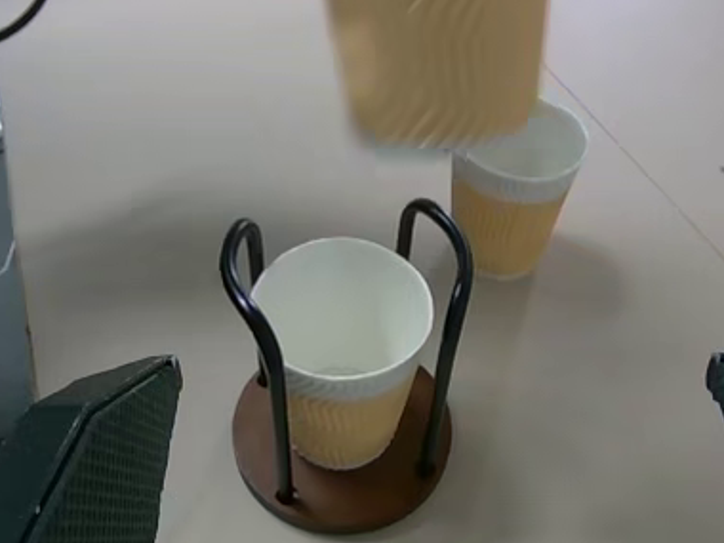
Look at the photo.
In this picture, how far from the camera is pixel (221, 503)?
about 0.331 m
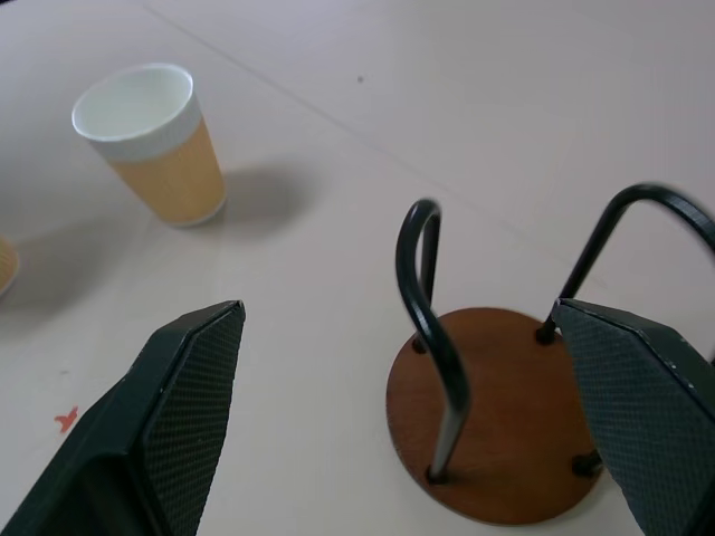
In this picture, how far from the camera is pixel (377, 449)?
about 0.202 m
